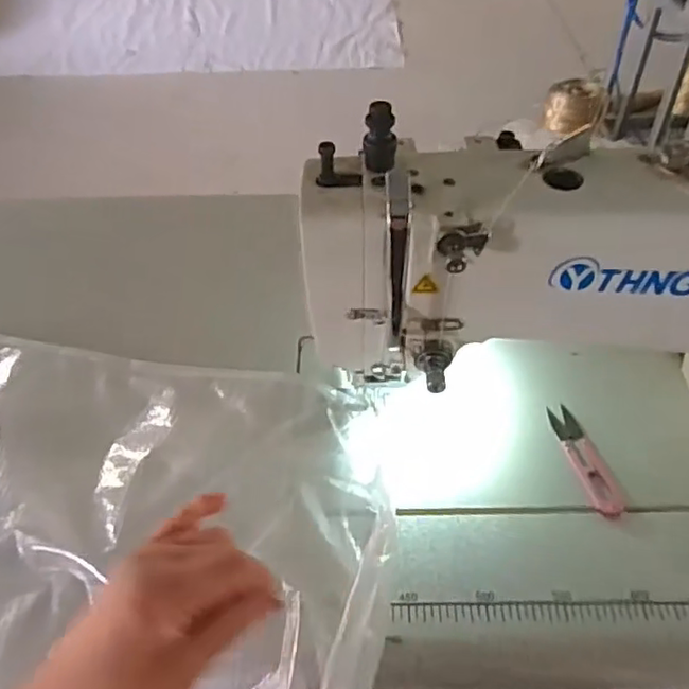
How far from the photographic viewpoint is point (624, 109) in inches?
74.58

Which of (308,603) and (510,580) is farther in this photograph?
(510,580)

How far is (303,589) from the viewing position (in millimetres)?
415

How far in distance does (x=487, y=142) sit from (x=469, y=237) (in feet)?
0.338

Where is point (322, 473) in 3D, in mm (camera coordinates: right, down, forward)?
(-16, 96, 491)

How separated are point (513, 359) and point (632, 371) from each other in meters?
0.097

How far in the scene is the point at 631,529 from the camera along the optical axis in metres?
0.467

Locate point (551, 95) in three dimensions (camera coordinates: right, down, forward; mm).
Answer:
(578, -693, 1845)

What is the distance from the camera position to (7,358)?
55.8 centimetres

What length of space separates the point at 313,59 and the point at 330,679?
2.425 m

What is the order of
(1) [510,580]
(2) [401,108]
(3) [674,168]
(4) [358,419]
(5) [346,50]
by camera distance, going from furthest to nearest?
(5) [346,50]
(2) [401,108]
(4) [358,419]
(1) [510,580]
(3) [674,168]

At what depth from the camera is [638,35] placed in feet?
5.878

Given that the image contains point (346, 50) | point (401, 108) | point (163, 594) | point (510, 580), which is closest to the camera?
point (163, 594)

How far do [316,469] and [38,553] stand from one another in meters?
0.193

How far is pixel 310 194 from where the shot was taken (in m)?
0.382

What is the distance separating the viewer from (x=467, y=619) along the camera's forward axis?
1.415 feet

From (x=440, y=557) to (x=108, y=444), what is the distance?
0.252 metres

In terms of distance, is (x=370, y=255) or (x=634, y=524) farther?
(x=634, y=524)

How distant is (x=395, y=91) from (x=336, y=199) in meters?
1.860

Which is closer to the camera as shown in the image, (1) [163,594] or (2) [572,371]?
(1) [163,594]

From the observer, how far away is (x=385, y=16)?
267.5 cm

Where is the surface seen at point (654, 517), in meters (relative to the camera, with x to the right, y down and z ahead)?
(0.221, 0.124, 0.472)

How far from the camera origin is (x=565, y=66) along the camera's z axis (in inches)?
100.19
